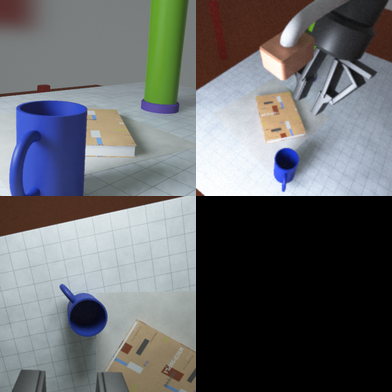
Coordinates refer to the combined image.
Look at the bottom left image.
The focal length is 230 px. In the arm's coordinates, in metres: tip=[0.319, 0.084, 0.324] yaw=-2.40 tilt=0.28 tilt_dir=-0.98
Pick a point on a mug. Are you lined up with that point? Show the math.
Mug: pixel (85, 313)
Where the gripper would land: (65, 299)
Gap right in the image ≈ 0.041 m
Gap up in the image ≈ -0.029 m
Image right, in the arm's axes = (cos(yaw), sin(yaw)) = (cos(-2.40), sin(-2.40)) = (-0.737, -0.675)
Image up, in the arm's axes = (-sin(yaw), cos(yaw)) = (0.675, -0.737)
Move = gap right × image right + gap up × image up = 0.041 × (-0.737, -0.675) + (-0.029) × (0.675, -0.737) = (-0.050, -0.006) m
Target = tip + move = (0.319, 0.084) + (-0.050, -0.006) = (0.269, 0.078) m
Length of the move = √((-0.050)² + (-0.006)²) = 0.050 m
Lined up (within 0.02 m)? 0.050 ≥ 0.02, so no
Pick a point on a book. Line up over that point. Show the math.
Book: pixel (162, 369)
Where the gripper would land: (65, 299)
Gap right in the image ≈ 0.206 m
Gap up in the image ≈ -0.145 m
Image right, in the arm's axes = (cos(yaw), sin(yaw)) = (cos(-2.40), sin(-2.40)) = (-0.737, -0.675)
Image up, in the arm's axes = (-sin(yaw), cos(yaw)) = (0.675, -0.737)
Move = gap right × image right + gap up × image up = 0.206 × (-0.737, -0.675) + (-0.145) × (0.675, -0.737) = (-0.250, -0.032) m
Target = tip + move = (0.319, 0.084) + (-0.250, -0.032) = (0.069, 0.052) m
Length of the move = √((-0.250)² + (-0.032)²) = 0.252 m
Lined up before moving (within 0.02 m)? 0.252 ≥ 0.02, so no
